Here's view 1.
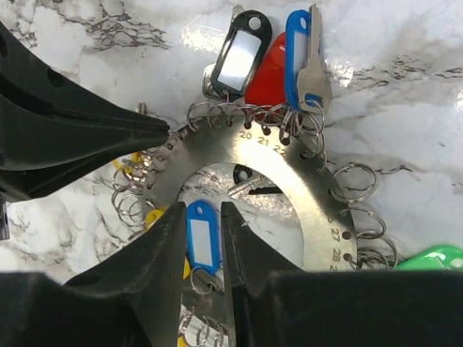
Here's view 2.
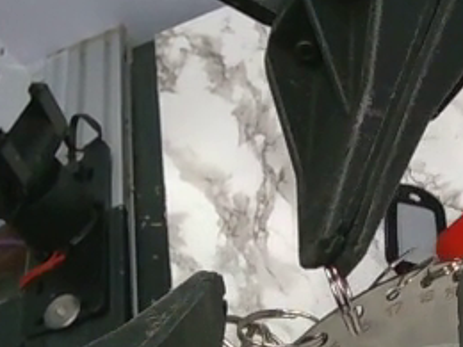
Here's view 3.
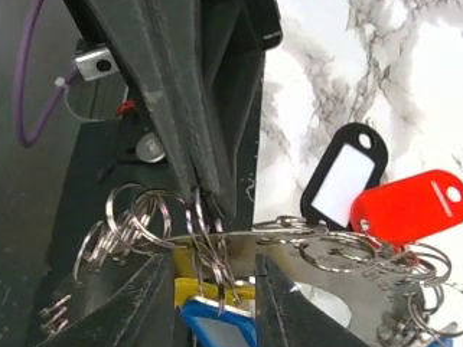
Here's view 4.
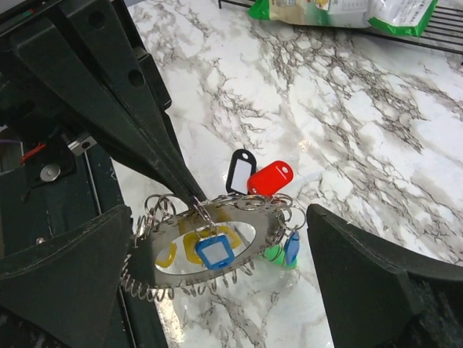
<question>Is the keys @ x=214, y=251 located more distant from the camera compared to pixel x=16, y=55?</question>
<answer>yes</answer>
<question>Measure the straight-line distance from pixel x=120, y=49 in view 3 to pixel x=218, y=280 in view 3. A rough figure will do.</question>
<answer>7 centimeters</answer>
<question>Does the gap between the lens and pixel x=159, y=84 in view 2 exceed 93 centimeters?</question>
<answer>no</answer>
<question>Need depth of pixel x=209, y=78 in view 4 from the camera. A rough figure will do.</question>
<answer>50 centimeters</answer>
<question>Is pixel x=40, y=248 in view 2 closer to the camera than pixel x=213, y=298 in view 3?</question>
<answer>no</answer>
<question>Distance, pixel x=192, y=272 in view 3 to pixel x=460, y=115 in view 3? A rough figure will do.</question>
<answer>32 centimeters</answer>
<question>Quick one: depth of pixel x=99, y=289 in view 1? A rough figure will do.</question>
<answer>7 centimeters</answer>
